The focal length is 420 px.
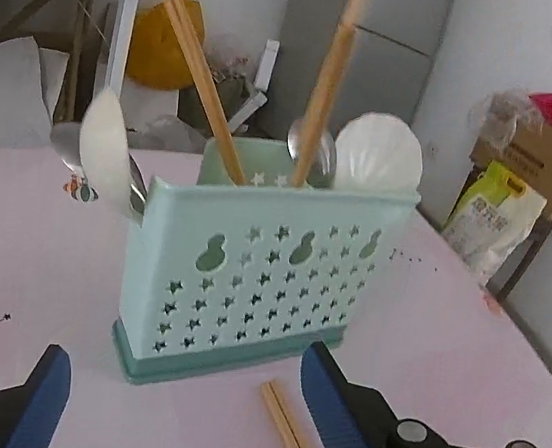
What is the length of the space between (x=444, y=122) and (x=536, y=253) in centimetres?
86.0

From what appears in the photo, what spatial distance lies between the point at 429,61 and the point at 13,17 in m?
1.988

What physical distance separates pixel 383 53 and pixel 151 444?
197.8 centimetres

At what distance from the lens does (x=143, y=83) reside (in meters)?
1.608

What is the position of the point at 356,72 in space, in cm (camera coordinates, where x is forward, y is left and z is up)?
(184.4, -39.9, 70.3)

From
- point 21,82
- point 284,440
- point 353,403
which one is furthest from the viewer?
point 21,82

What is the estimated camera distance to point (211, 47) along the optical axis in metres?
2.080

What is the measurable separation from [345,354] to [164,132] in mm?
1169

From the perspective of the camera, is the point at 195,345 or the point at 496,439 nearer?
the point at 195,345

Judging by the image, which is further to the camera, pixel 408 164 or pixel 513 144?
pixel 513 144

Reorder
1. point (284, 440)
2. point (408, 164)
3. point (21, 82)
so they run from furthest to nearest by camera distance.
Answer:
point (21, 82)
point (408, 164)
point (284, 440)

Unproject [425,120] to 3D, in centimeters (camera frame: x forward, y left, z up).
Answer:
(212.8, -83.2, 56.0)

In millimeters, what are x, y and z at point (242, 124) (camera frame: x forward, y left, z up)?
(2200, 167, 537)

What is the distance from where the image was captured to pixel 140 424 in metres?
0.217

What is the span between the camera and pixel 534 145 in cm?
126.8

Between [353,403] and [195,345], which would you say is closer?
[353,403]

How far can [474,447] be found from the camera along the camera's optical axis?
0.285 metres

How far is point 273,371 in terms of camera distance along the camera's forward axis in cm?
29.3

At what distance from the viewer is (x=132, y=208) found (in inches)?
7.56

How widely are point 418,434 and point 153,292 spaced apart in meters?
0.162

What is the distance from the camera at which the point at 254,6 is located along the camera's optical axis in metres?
2.052

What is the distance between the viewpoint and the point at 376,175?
281 millimetres

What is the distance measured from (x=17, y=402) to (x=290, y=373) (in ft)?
0.805
